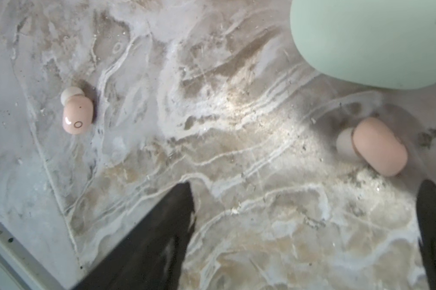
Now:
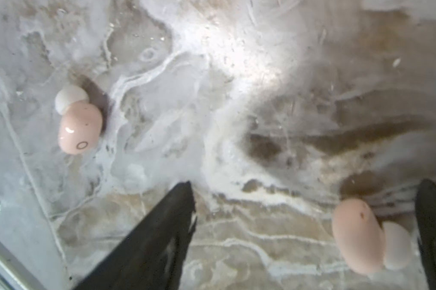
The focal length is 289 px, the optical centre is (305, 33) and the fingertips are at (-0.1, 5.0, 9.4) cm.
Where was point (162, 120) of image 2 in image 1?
[130, 93]
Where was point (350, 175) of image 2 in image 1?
[245, 87]
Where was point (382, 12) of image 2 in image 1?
out of view
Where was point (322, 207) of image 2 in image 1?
[234, 120]
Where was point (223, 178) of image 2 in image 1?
[171, 124]
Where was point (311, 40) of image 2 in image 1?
out of view
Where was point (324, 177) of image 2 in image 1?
[231, 96]
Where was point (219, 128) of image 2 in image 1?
[163, 84]
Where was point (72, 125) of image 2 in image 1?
[70, 109]
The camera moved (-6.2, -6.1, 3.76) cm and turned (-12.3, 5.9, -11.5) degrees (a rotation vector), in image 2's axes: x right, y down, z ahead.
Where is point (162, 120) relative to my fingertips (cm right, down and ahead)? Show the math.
Match in image 1: (130, 93)
Lens distortion: small
With the camera's turn undone = (130, 93) rotated by (12.3, -5.9, 11.5) degrees = (85, -9)
Shift in y = -9 − 120 = -129 px
Pixels from centre = -9 − 33 = -42 px
Depth = (focal length × move down − pixels from centre × move ahead) / shift = (289 × (-6.1) − (-42) × 3.76) / (-129) = (-1762.9 − (-157.92)) / (-129) = -1604.98 / (-129) = 12.4 cm
Right of the camera ≈ -6.1 cm
Down from the camera ≈ 3.5 cm
Offset = (right, down, depth) − fingertips = (-6.1, 3.5, 12.4) − (-0.1, 5.0, 9.4) = (-6.0, -1.5, 3.0) cm
Between the fingers? no
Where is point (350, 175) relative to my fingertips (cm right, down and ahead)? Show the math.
Match in image 1: (245, 87)
Lens distortion: small
With the camera's turn undone = (245, 87) rotated by (12.3, -5.9, 11.5) degrees = (211, 9)
Shift in y = 9 − 175 = -166 px
Pixels from centre = 9 − 33 = -24 px
Depth = (focal length × move down − pixels from centre × move ahead) / shift = (289 × (-6.1) − (-24) × 3.76) / (-166) = (-1762.9 − (-90.24)) / (-166) = -1672.66 / (-166) = 10.1 cm
Right of the camera ≈ 1.6 cm
Down from the camera ≈ 4.7 cm
Offset = (right, down, depth) − fingertips = (1.6, 4.7, 10.1) − (-0.1, 5.0, 9.4) = (1.7, -0.3, 0.7) cm
Between the fingers? maybe
